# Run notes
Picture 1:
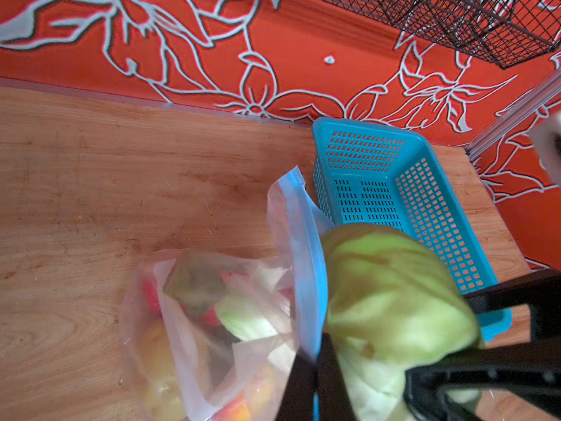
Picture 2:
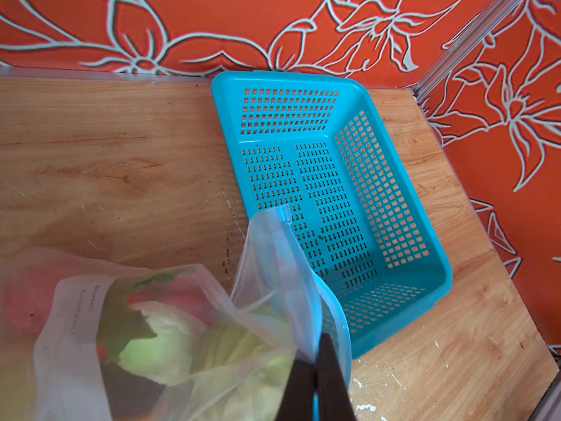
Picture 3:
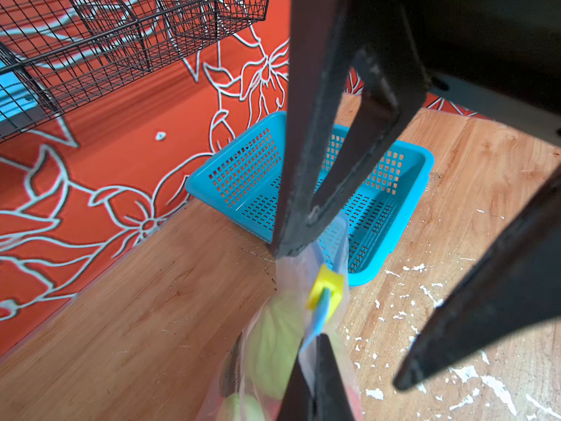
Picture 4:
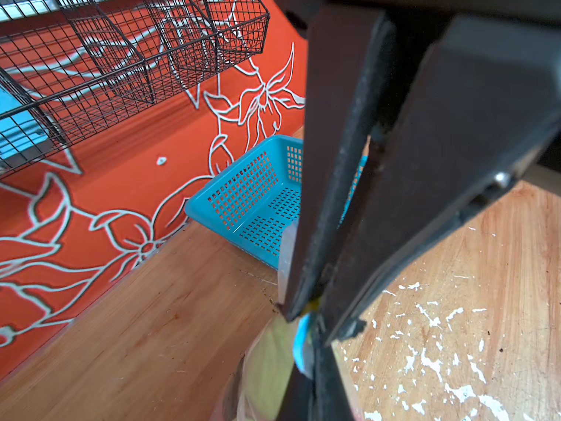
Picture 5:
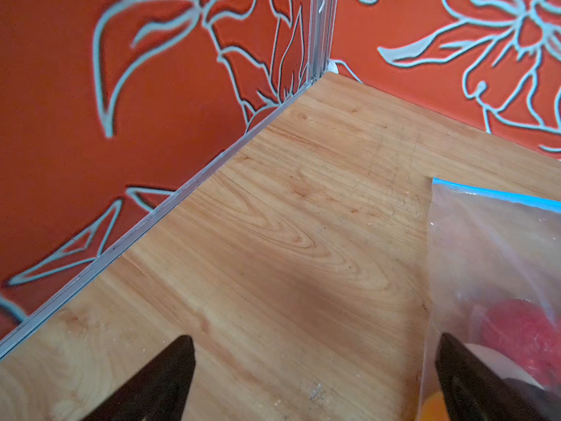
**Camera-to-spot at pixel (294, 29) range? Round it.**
17 inches.

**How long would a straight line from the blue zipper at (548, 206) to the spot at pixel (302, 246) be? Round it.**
11 inches.

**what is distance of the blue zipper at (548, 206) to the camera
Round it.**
9 inches.

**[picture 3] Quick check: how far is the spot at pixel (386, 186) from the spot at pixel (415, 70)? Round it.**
16 inches.

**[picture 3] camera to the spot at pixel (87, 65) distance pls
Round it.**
16 inches.

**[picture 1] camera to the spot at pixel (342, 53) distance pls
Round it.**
18 inches.

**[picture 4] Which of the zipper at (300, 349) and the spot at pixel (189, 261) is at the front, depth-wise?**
The zipper at (300, 349).

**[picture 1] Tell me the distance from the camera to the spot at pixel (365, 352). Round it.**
4 inches.

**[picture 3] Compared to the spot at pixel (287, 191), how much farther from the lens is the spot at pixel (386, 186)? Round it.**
15 inches.

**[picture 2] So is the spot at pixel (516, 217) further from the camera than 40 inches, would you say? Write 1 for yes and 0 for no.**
0

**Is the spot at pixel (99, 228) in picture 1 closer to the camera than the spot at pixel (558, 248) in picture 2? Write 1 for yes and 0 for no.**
1

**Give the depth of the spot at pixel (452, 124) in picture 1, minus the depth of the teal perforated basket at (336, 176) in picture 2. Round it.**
7 inches.

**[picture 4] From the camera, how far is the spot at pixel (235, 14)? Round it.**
22 inches.

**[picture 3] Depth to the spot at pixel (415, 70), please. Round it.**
3 inches.

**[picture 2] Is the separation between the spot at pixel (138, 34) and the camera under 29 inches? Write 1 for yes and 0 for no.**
1

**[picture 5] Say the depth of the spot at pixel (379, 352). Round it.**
8 inches.

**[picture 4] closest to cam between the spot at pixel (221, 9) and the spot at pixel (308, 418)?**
The spot at pixel (308, 418).

